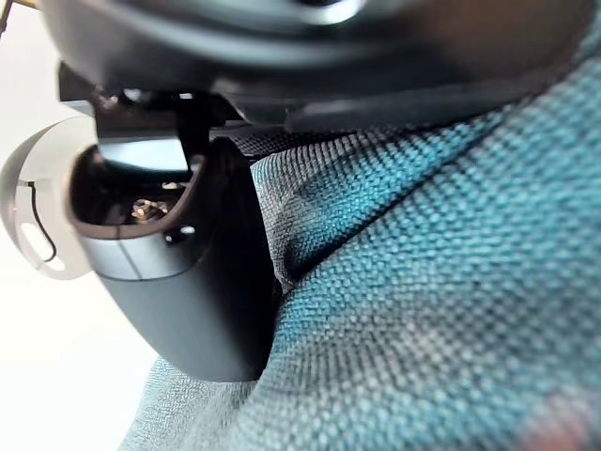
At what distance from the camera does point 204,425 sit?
0.087 m

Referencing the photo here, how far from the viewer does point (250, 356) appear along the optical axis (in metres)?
0.080

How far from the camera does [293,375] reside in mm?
69

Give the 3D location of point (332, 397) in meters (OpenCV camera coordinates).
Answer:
(0.005, 0.036, 0.060)

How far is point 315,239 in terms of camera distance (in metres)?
0.077

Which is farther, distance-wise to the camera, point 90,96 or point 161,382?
point 161,382

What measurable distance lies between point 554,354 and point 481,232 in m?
0.023

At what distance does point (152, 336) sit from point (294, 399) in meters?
0.042

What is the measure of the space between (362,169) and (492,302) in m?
0.041

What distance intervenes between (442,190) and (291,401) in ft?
0.193

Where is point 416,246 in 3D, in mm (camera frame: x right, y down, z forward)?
(24, 4, 62)

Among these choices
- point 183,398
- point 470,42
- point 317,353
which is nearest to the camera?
point 470,42

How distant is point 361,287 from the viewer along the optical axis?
0.223 feet

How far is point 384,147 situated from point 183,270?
0.186 ft

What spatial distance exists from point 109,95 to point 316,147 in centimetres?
4.8

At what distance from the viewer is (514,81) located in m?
0.052

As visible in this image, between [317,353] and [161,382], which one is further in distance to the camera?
[161,382]

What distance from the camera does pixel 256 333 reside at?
0.079 m

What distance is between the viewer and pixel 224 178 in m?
0.067

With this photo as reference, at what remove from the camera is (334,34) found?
0.143 feet

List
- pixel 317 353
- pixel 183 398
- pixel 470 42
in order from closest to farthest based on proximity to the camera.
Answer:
pixel 470 42 → pixel 317 353 → pixel 183 398

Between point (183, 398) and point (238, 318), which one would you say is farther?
point (183, 398)

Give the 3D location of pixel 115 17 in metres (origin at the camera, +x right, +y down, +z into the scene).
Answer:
(-0.029, -0.032, 0.042)
